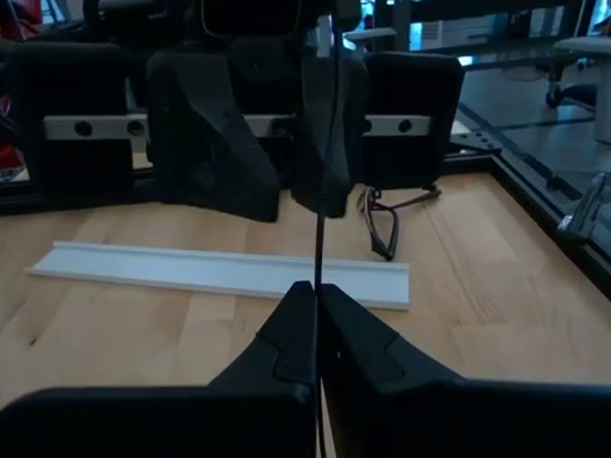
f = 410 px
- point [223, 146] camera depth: 141 mm.
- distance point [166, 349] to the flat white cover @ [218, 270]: 100 mm.
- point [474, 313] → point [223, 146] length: 278 mm.
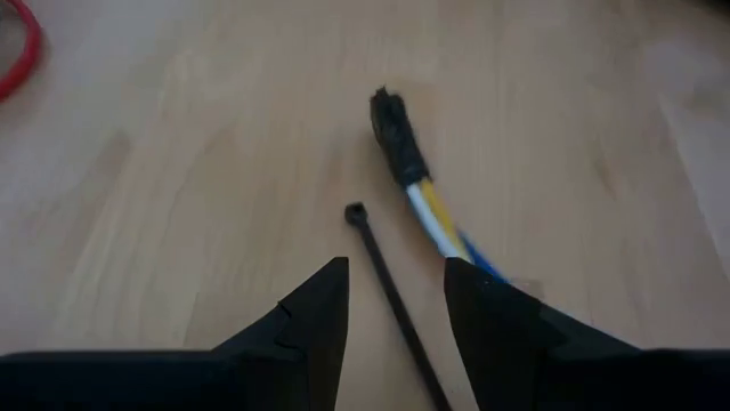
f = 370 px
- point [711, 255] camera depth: 155 mm.
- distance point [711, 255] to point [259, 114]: 202 mm.
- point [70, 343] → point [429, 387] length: 114 mm.
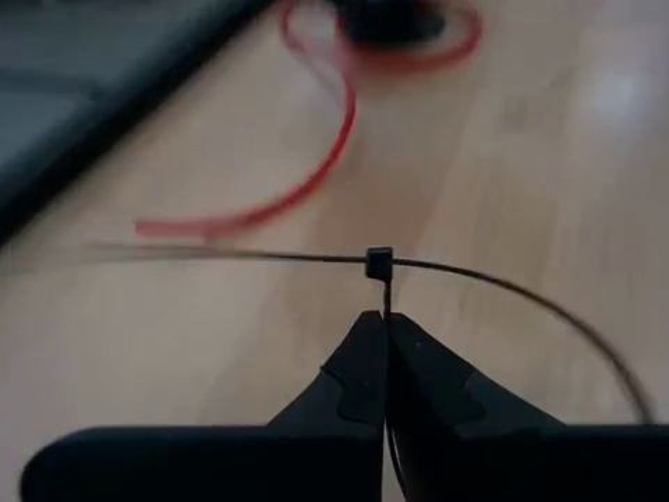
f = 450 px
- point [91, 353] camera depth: 152 mm.
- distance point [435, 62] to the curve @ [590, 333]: 174 mm.
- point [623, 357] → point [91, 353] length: 165 mm.
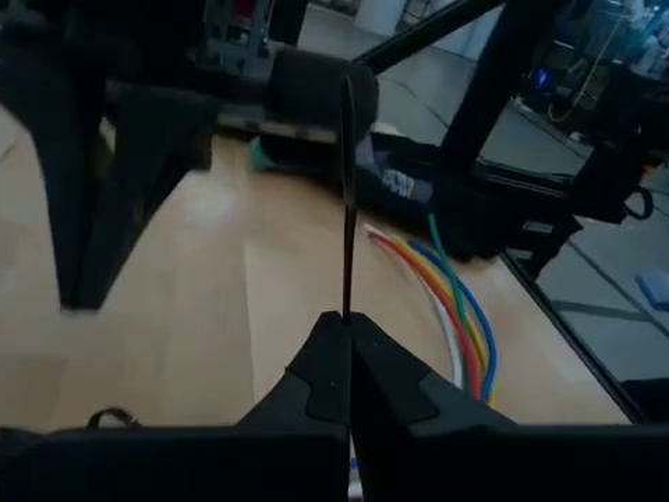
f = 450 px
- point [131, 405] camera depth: 191 mm.
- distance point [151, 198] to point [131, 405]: 93 mm.
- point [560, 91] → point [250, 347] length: 5067 mm.
